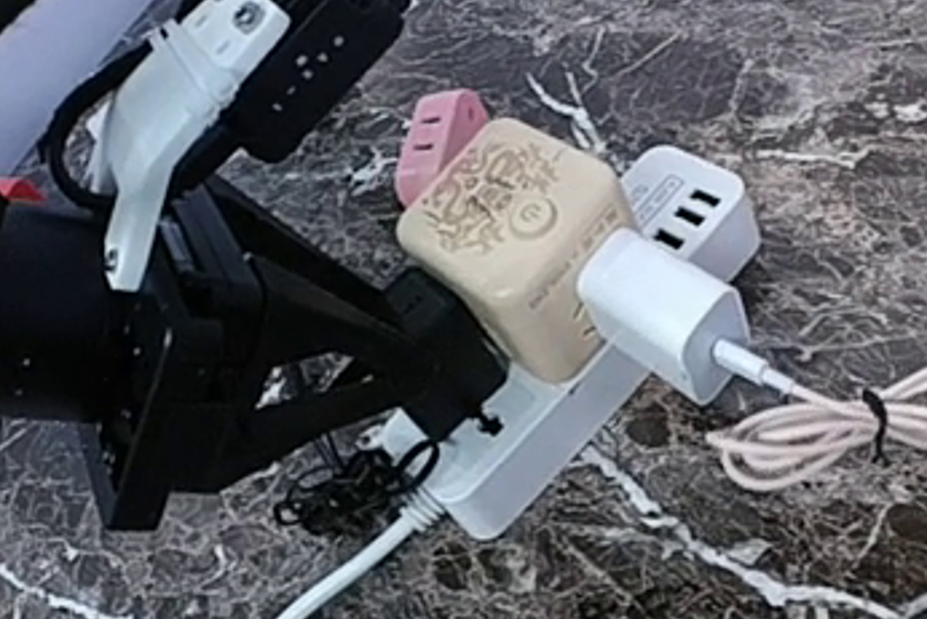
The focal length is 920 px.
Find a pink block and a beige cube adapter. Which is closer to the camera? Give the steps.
Pink block: at (448, 119), depth ≈ 31.4 cm
Beige cube adapter: at (515, 215), depth ≈ 26.9 cm
Compare the depths: 26.9 < 31.4
Closer: beige cube adapter
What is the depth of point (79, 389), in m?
0.216
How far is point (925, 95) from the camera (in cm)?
31.7
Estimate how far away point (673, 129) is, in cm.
37.8
